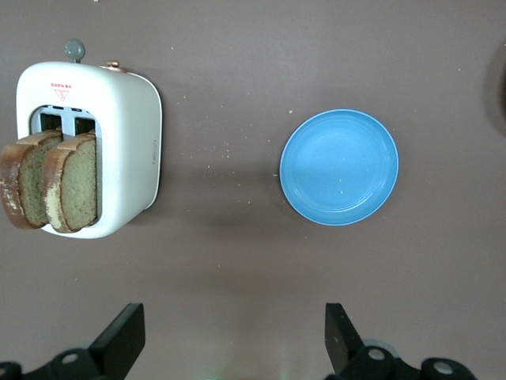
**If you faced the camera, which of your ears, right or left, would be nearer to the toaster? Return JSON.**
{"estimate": "right"}

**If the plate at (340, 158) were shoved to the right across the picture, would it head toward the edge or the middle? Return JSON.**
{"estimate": "the edge"}

